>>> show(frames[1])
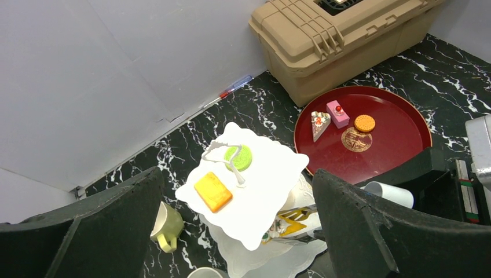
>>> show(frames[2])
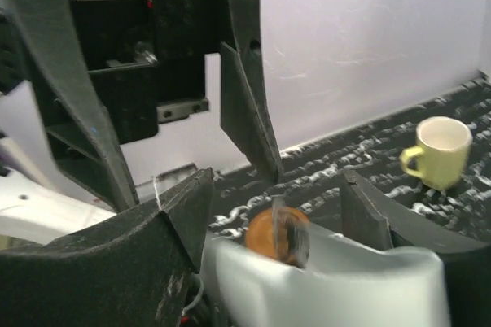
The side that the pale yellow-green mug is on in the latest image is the right.
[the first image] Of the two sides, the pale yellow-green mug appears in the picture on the left.
